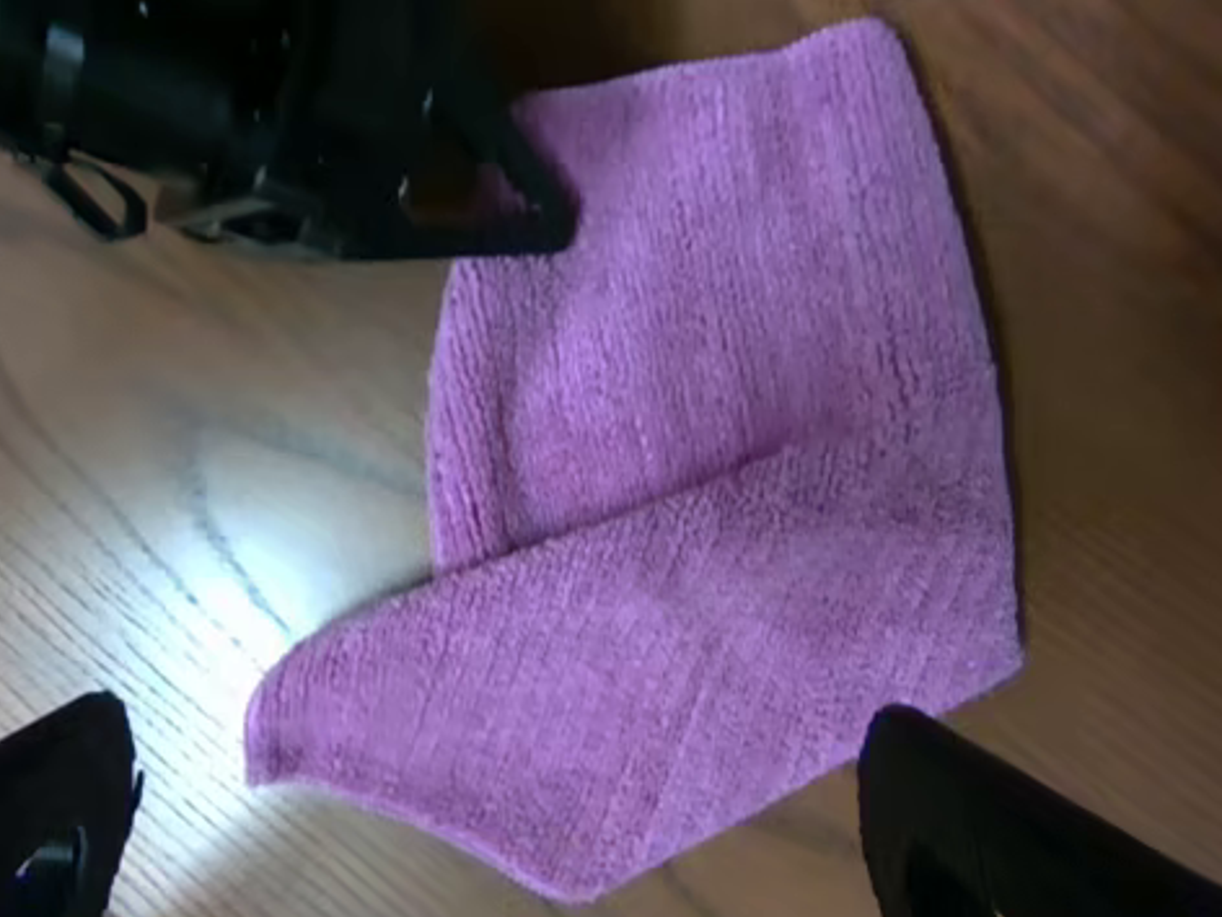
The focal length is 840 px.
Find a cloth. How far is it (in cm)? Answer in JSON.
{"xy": [723, 532], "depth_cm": 25.5}
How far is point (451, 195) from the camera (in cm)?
25.1
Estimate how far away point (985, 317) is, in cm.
25.0
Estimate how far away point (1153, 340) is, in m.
0.244
